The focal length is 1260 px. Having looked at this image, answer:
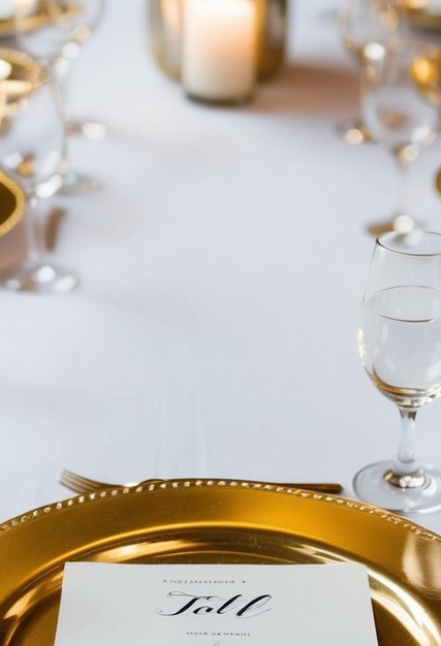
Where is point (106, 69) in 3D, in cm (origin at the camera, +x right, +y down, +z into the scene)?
(-18, -40, 197)

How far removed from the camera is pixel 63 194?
4.95 feet

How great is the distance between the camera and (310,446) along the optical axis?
100cm

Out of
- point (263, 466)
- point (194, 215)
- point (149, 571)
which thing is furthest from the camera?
point (194, 215)

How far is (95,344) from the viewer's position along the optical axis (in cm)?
116

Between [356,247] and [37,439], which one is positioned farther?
[356,247]

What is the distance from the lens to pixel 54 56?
1732 mm

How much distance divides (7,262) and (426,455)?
54 centimetres

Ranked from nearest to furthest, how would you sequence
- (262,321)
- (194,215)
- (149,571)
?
(149,571) < (262,321) < (194,215)

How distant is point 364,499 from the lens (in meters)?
0.93

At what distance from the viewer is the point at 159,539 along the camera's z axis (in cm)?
85

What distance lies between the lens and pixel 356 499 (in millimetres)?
903

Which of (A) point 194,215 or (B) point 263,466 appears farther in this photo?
(A) point 194,215

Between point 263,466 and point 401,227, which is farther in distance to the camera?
point 401,227

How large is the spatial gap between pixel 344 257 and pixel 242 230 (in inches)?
5.3

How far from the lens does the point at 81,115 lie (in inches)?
69.8

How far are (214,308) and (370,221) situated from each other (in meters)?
0.28

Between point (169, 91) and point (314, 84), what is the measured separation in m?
0.23

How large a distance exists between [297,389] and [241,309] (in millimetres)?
170

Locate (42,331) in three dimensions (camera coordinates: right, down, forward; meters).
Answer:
(-0.17, 0.01, 1.18)

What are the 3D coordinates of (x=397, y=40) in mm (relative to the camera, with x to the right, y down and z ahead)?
(226, -362, 1607)

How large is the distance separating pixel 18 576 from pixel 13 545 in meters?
0.03

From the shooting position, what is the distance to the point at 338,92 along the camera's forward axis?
1895mm
